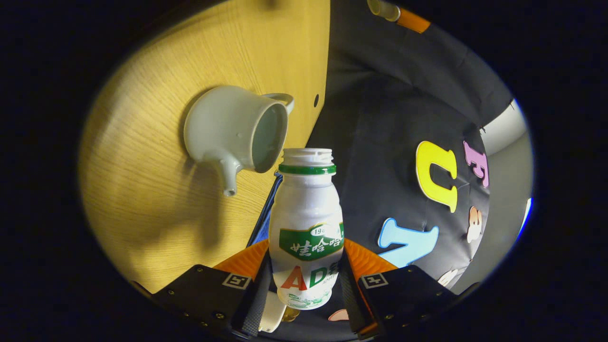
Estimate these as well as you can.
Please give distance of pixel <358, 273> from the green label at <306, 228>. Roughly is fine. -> approx. 5 centimetres
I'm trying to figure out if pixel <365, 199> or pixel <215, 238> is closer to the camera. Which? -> pixel <215, 238>
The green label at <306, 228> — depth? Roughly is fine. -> approx. 8 centimetres
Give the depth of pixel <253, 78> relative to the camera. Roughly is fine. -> approx. 19 centimetres
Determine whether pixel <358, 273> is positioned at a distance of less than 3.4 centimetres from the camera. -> no
